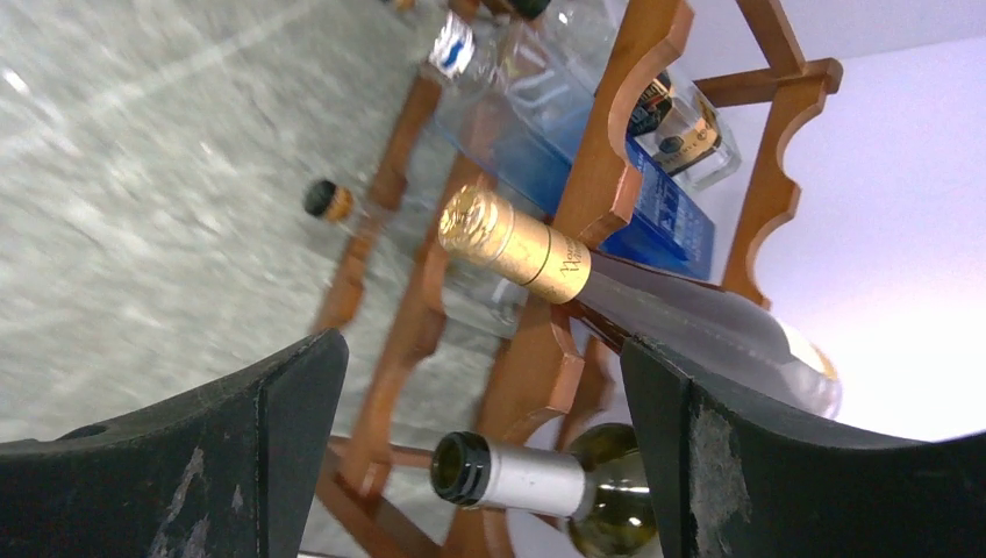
Operator: Someone who gets it right says the uncorked dark wine bottle at x=631, y=301 is on which side of the gripper in the camera view, left or right?
(A) left (B) right
Robot: B
Operator: Turning the photo 90 degrees so its left edge becomes the bottom, would the uncorked dark wine bottle at x=631, y=301 be below or above the gripper?
(A) below (B) above
Robot: B
